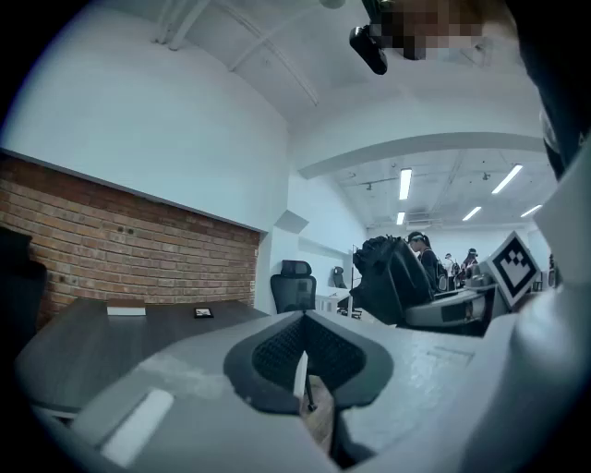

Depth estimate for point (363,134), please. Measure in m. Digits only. 1.04
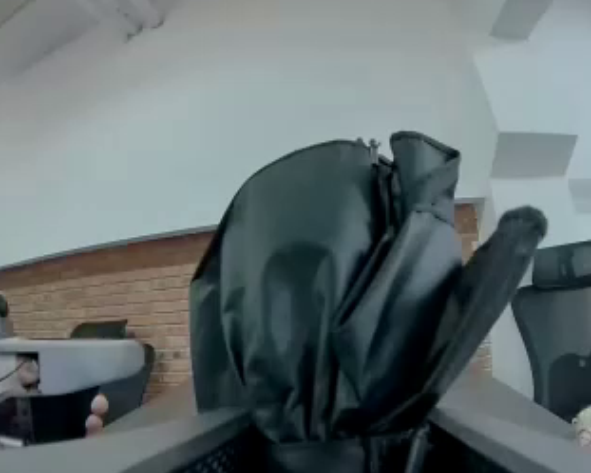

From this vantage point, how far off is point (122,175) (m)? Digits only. 1.40
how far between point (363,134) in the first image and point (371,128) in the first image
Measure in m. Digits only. 0.10
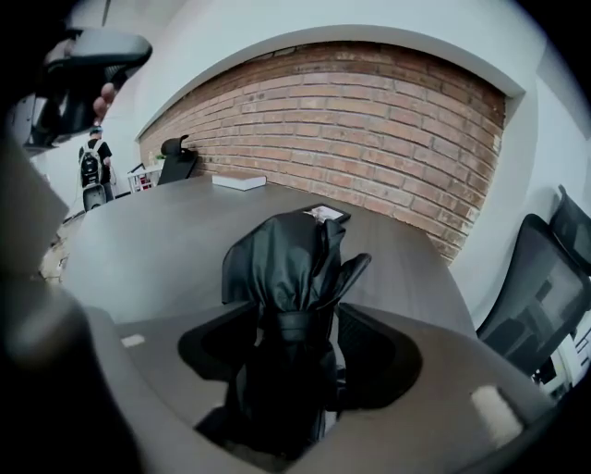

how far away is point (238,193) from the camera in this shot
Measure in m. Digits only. 0.49
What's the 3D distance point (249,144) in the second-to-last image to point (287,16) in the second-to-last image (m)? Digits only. 0.82
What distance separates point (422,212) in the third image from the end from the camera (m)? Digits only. 3.80
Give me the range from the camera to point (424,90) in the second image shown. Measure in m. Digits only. 1.16
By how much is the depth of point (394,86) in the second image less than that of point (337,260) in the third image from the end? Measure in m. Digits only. 1.84
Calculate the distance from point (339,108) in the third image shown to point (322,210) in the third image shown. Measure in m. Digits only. 0.42
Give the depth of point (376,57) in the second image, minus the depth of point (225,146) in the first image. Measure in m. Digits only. 0.28
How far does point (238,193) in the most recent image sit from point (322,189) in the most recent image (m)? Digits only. 0.34
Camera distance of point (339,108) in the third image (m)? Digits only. 0.41
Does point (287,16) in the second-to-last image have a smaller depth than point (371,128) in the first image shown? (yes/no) No.
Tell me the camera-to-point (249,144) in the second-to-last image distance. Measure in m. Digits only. 1.28
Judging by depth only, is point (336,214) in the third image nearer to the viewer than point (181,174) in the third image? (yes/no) Yes.
